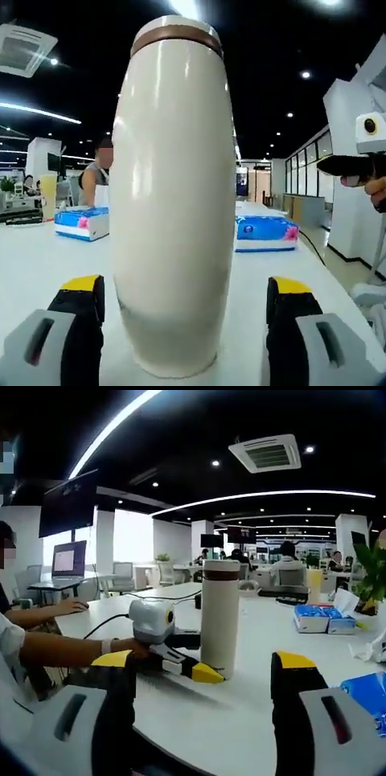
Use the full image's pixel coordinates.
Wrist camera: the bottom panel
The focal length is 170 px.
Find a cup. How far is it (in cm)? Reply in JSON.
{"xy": [219, 619], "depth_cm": 25.9}
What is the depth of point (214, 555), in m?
4.50
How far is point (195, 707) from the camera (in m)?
0.21
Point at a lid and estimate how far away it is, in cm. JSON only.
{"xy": [219, 568], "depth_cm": 24.9}
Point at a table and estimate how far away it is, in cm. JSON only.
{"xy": [257, 712], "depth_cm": 19.0}
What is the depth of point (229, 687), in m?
0.26
